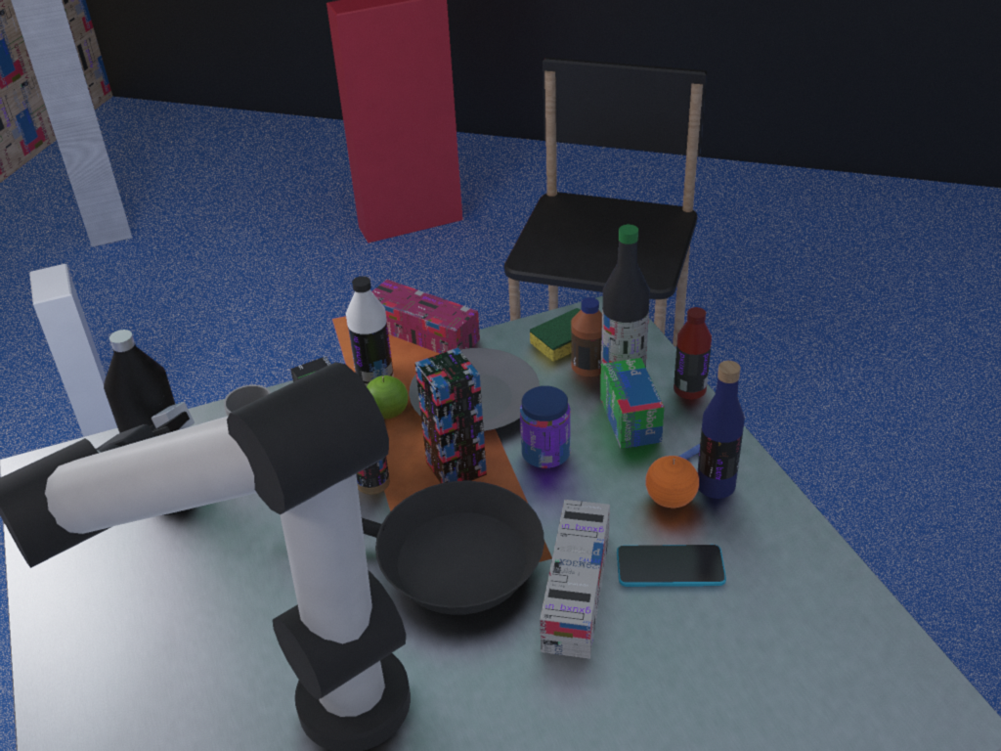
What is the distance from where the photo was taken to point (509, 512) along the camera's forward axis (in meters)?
1.62

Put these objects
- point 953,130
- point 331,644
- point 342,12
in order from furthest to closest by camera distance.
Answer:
point 953,130 > point 342,12 > point 331,644

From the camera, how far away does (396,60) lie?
133.99 inches

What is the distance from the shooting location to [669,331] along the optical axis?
3299 millimetres

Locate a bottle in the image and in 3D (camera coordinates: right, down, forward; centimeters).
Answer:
[692, 356], at (31.3, -3.1, 177.8)

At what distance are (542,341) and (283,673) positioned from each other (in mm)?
757

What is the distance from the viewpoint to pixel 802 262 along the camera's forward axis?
355.4 centimetres

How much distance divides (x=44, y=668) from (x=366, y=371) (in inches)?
26.79

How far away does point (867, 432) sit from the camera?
2.92 m

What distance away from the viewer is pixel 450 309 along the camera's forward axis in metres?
1.95

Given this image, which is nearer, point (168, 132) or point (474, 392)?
point (474, 392)

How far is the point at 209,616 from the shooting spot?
152.1 cm

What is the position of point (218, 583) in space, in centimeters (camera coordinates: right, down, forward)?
(-40.4, 29.8, 156.7)

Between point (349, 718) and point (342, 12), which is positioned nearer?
point (349, 718)

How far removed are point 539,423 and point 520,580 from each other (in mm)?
250

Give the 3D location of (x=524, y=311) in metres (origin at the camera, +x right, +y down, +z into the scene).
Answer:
(0.075, -0.200, 3.409)

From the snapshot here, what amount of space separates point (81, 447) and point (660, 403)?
861mm

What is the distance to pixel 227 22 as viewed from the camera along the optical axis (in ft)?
14.37
